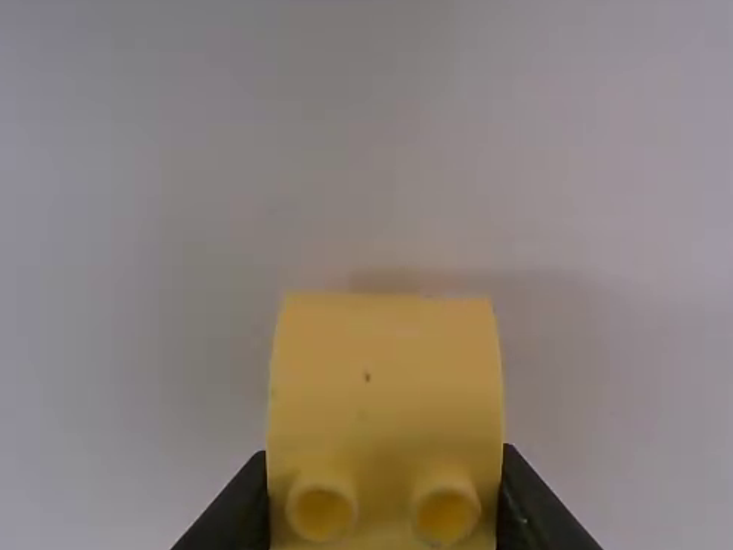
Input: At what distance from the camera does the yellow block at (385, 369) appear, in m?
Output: 0.081 meters
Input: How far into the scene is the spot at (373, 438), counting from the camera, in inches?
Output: 3.1 inches
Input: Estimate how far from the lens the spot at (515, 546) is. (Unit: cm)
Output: 7.1 centimeters
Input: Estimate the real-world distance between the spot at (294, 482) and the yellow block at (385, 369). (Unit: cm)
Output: 1.9 centimeters
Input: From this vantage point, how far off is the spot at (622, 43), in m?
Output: 0.091 meters
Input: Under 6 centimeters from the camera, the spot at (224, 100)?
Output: no
